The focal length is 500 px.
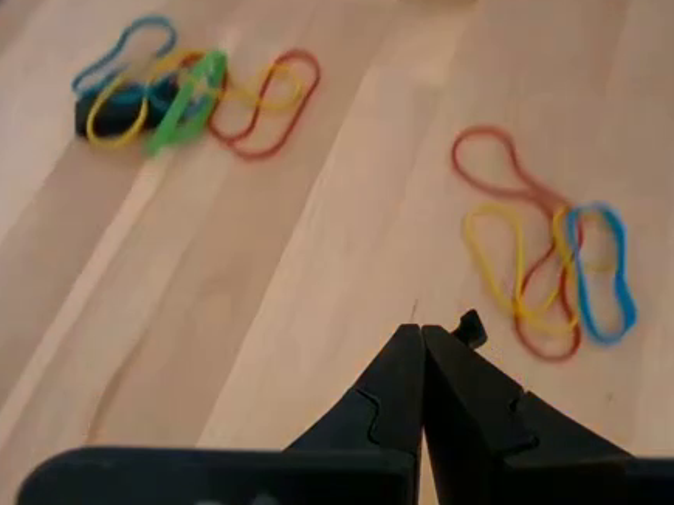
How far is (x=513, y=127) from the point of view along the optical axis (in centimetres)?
28.6

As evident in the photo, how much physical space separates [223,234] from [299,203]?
0.04m

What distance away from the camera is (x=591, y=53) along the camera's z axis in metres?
0.30

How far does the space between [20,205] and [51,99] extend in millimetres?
68

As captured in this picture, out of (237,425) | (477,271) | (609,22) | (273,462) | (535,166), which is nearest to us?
(273,462)

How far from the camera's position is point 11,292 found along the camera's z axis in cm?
25.9

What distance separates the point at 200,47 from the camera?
31.1cm

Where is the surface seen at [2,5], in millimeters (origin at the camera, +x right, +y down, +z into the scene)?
(-211, -156, 325)

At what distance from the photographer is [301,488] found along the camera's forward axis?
1.38 inches

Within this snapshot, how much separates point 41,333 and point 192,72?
16.1 cm

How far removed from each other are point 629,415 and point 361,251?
0.497 feet

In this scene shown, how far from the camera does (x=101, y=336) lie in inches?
9.83

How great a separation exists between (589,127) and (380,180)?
0.13 metres

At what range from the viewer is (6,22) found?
0.32 m

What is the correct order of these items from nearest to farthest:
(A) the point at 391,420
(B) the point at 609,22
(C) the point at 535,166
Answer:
(A) the point at 391,420 < (C) the point at 535,166 < (B) the point at 609,22

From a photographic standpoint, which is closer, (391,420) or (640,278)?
(391,420)

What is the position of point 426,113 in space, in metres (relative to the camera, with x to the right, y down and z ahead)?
(0.052, -0.080, 0.291)

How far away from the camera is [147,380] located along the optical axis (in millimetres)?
242

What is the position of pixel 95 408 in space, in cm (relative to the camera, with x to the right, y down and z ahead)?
(-11.3, 7.3, 23.8)

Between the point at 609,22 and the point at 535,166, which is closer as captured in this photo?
the point at 535,166

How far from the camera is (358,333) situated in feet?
0.81

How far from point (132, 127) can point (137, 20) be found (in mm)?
84

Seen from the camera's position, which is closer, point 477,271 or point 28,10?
point 477,271
